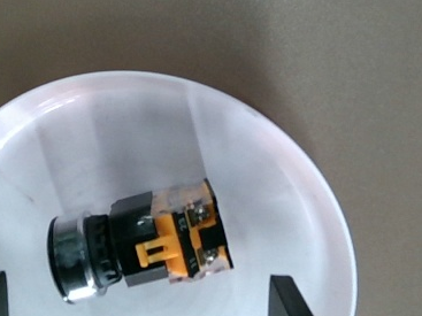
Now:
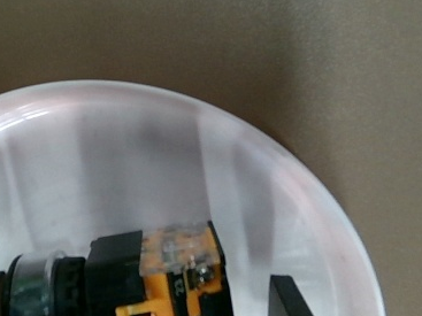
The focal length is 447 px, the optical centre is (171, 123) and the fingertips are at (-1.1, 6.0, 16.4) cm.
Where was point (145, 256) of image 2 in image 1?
[154, 206]
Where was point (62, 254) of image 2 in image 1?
[89, 214]
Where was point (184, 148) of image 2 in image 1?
[179, 121]
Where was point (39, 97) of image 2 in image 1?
[59, 90]
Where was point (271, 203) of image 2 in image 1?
[254, 159]
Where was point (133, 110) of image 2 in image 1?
[136, 94]
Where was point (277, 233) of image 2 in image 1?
[260, 182]
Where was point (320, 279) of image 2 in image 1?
[299, 218]
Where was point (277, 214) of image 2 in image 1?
[259, 167]
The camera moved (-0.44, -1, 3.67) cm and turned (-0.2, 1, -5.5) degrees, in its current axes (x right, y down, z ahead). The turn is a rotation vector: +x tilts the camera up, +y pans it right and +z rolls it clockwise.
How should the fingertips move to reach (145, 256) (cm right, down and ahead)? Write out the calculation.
Match in image 1: (154, 206)
Lens distortion: small
Corrected for the turn = (154, 206) rotated by (0.2, -1, 5.5) degrees = (138, 202)
Disparity in y = 202 - 256 = -54 px
Pixels from centre = 202 - 123 = 79 px
Depth = (focal length * move down - pixels from centre * move ahead) / disparity = (447 * (-1) - 79 * 3.67) / (-54) = (-447 - 289.93) / (-54) = -736.93 / (-54) = 13.6 cm
Right of the camera = (x - centre x) * depth / focal length = (145 - 171) * 13.6 / 447 = -0.8 cm
Down from the camera = (y - centre y) * depth / focal length = (256 - 123) * 13.6 / 447 = 4.0 cm
From the fingertips = (right, down, depth) - fingertips = (-0.8, 4.0, 13.6) - (-1.1, 6.0, 16.4) = (0.3, -2.0, -2.8) cm
Would closing now pinch that exact spot? no
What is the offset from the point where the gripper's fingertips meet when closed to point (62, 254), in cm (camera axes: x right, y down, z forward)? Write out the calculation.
Match in image 1: (89, 214)
Lens distortion: small
Corrected for the turn = (89, 214) rotated by (0.2, -1, 5.5) degrees = (73, 204)
Disparity in y = 204 - 254 = -50 px
Pixels from centre = 204 - 123 = 81 px
Depth = (focal length * move down - pixels from centre * move ahead) / disparity = (447 * (-1) - 81 * 3.67) / (-50) = (-447 - 297.27) / (-50) = -744.27 / (-50) = 14.9 cm
Right of the camera = (x - centre x) * depth / focal length = (62 - 171) * 14.9 / 447 = -3.6 cm
Down from the camera = (y - centre y) * depth / focal length = (254 - 123) * 14.9 / 447 = 4.4 cm
From the fingertips = (right, down, depth) - fingertips = (-3.6, 4.4, 14.9) - (-1.1, 6.0, 16.4) = (-2.5, -1.6, -1.5) cm
Would closing now pinch that exact spot? maybe
